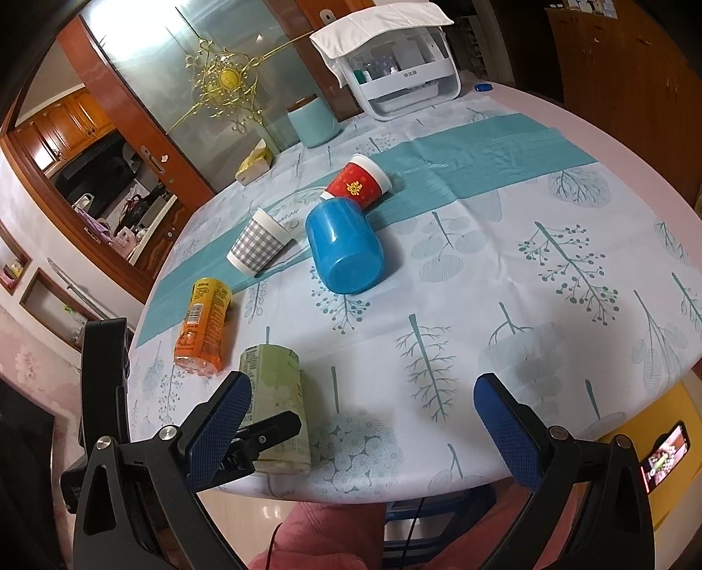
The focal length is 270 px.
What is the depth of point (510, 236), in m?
0.247
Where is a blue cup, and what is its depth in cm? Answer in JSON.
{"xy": [347, 250], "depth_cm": 24.9}
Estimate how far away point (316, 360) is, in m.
0.264
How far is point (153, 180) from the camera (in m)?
1.791
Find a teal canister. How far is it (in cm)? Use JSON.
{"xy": [315, 123], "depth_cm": 58.8}
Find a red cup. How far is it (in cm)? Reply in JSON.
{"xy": [362, 181], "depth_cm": 32.6}
